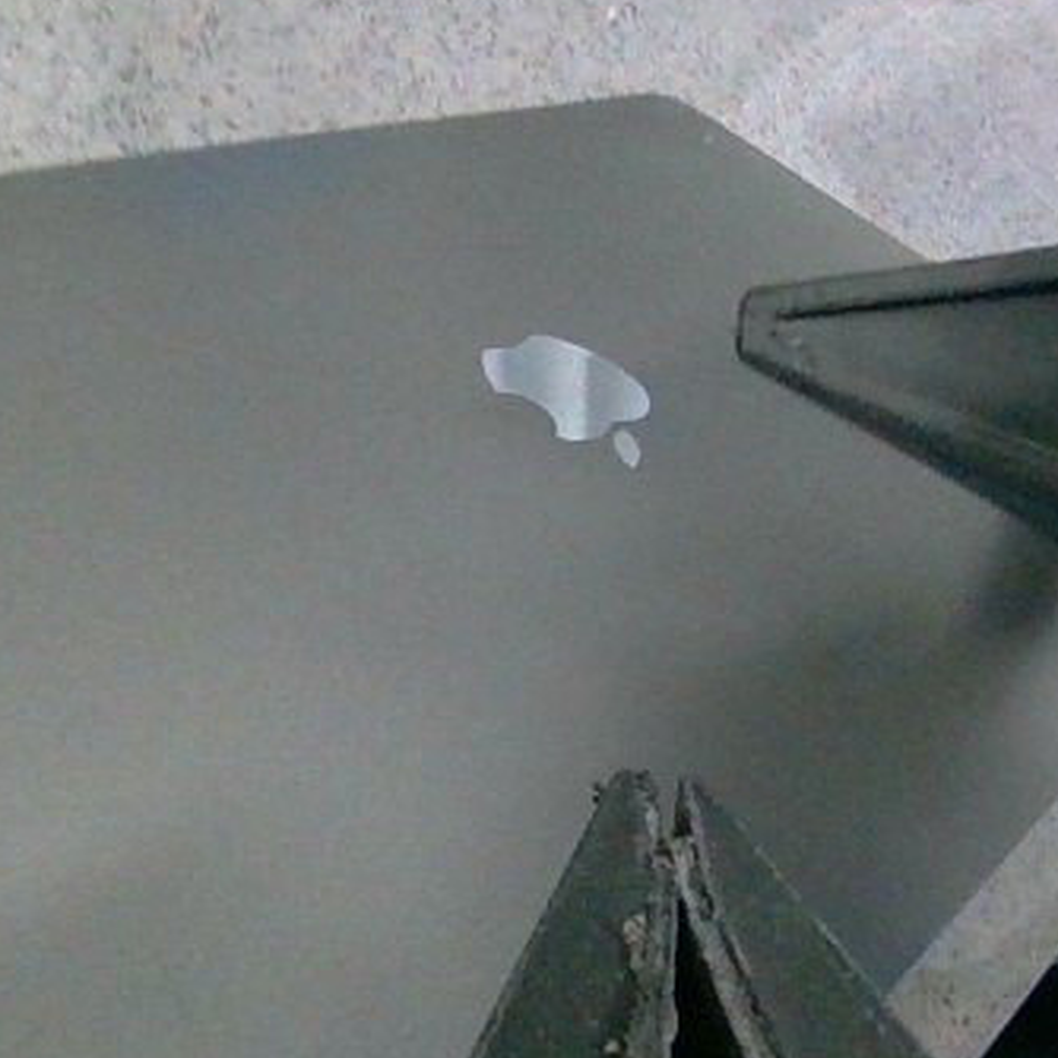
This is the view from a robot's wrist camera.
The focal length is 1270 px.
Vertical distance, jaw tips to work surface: 13 centimeters
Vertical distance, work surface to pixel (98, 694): 4 centimeters
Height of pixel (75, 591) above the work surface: 3 centimeters
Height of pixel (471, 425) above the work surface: 2 centimeters
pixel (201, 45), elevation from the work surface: 0 centimeters
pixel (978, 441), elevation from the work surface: 12 centimeters
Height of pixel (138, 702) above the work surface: 4 centimeters
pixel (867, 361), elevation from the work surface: 12 centimeters
